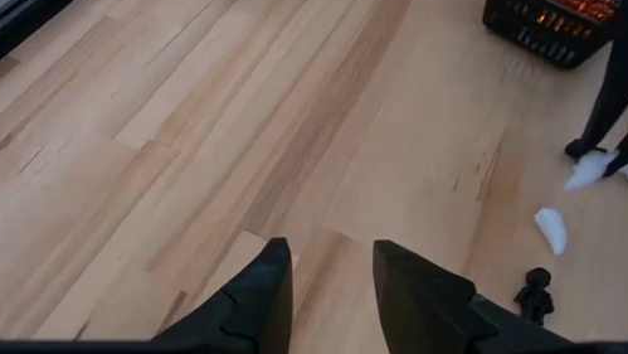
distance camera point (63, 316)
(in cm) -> Around 22.8 centimetres.
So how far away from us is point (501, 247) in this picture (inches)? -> 10.4 inches.
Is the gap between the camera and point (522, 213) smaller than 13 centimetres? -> No.
